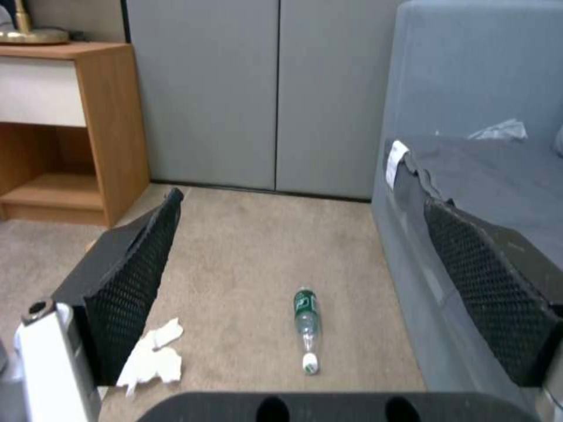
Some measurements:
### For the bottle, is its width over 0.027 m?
Yes.

